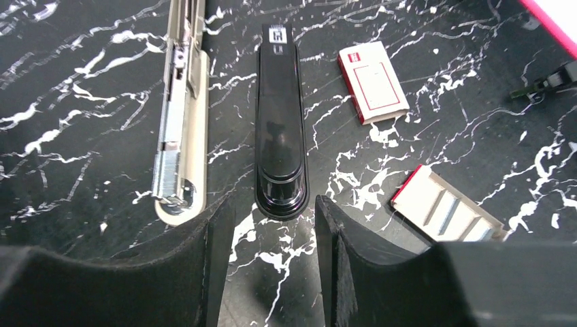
Query: Edge to edge, how wide is the box at (369, 75)? Answer in centimetres. A rough figure will do. Answer in a sentence.
Result: The box at (369, 75) has a width of 4 centimeters.
Query: Which is at a greater distance from the camera, the stapler at (179, 180) or the box at (369, 75)? Answer in a sentence.
Result: Between the stapler at (179, 180) and the box at (369, 75), the more distant from the lens is the box.
